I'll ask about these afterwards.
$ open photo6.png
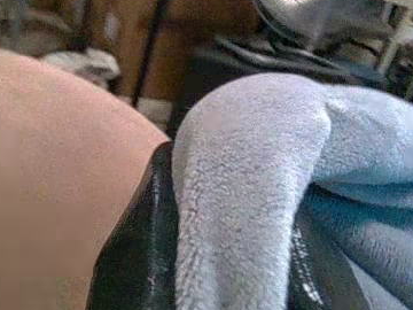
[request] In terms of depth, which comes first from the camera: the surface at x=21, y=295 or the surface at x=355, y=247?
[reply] The surface at x=355, y=247
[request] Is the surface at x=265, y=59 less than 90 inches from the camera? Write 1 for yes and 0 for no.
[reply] 1
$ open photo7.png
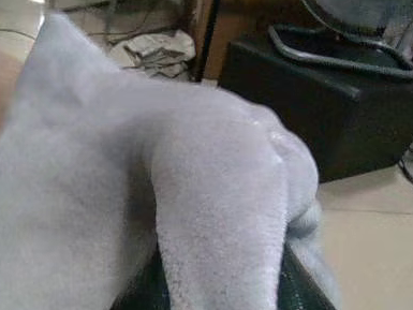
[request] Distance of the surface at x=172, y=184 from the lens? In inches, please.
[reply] 3 inches
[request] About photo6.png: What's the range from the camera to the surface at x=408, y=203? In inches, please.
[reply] 4 inches
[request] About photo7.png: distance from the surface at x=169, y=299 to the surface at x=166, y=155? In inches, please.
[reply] 1 inch
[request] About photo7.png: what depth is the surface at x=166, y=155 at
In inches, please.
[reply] 3 inches
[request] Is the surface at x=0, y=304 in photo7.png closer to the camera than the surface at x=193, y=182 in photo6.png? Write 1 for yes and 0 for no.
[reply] 0
